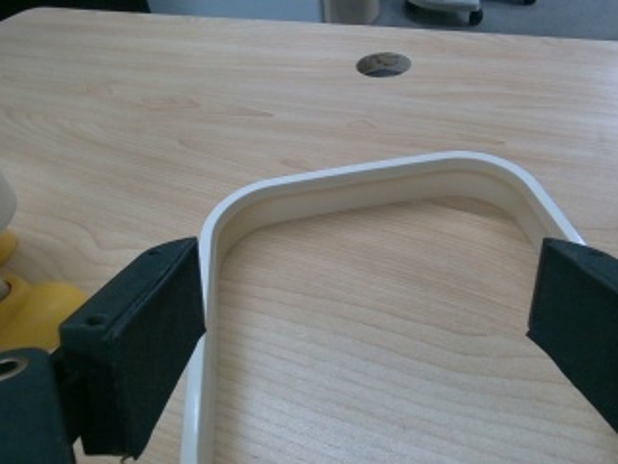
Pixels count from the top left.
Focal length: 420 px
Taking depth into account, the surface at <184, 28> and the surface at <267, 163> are 0.30 m apart.
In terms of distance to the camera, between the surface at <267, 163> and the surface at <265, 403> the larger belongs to the surface at <267, 163>.
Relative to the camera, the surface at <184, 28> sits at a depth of 0.50 m.
